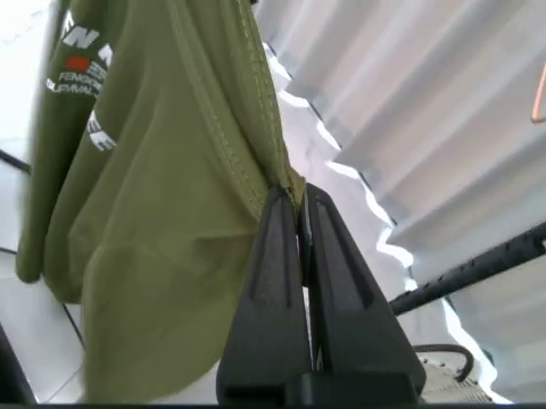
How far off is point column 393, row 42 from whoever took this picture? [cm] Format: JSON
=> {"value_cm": 130}
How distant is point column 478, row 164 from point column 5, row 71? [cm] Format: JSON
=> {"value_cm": 152}
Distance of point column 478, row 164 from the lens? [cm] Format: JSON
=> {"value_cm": 117}
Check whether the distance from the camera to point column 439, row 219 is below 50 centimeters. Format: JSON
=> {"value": false}
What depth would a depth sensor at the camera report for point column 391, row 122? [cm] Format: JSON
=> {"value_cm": 137}
